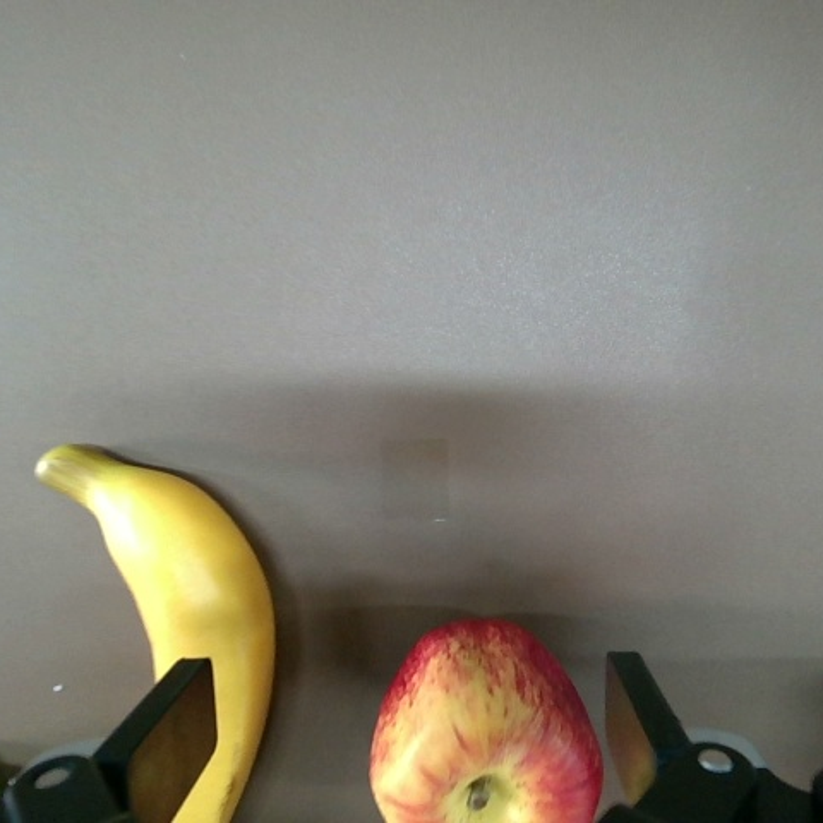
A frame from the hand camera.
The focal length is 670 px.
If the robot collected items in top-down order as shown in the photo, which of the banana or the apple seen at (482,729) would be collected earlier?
The banana.
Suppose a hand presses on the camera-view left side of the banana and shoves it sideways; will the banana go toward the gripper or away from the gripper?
Toward the gripper.
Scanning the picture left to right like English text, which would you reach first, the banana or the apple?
The banana.
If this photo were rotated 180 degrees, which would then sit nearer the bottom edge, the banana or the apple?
The banana.
